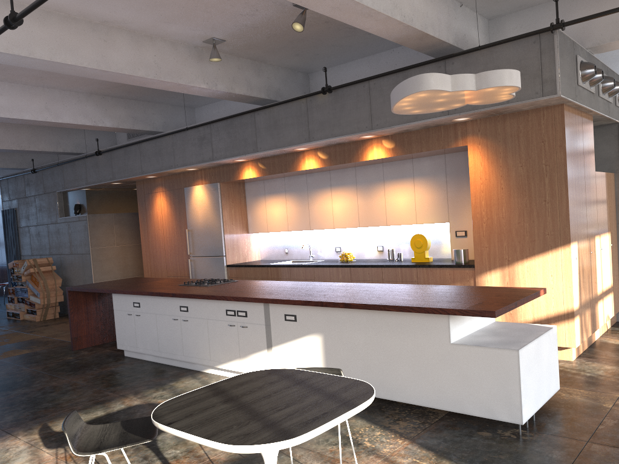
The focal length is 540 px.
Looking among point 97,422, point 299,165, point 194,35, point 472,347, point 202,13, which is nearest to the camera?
point 472,347

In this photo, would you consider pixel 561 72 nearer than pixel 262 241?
Yes

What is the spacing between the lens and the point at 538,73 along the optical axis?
518 centimetres

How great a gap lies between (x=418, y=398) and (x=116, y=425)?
249 centimetres

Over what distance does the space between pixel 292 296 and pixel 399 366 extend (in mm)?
1351

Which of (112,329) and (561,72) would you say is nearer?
(561,72)

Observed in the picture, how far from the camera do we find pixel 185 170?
9.32 metres

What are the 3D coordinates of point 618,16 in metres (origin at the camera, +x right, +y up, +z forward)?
(3.00, 2.40, 5.63)

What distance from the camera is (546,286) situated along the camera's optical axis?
227 inches

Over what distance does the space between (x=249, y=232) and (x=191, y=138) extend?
1911 mm

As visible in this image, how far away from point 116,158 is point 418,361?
7.84m

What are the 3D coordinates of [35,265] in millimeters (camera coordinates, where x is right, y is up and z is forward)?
(-6207, -457, 11191)

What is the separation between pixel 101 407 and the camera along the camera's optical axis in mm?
5302

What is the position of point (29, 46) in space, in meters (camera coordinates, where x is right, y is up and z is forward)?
(-2.92, 1.91, 5.16)

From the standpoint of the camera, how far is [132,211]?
11960 millimetres

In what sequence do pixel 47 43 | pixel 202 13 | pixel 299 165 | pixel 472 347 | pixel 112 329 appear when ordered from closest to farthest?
pixel 472 347 < pixel 47 43 < pixel 202 13 < pixel 299 165 < pixel 112 329

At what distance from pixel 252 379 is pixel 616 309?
6.20m

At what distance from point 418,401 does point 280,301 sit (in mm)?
1607

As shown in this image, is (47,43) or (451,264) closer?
(47,43)

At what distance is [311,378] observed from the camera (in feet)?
8.45

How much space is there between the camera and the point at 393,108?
190 inches

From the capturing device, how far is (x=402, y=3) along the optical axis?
195 inches

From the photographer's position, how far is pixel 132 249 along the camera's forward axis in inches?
462
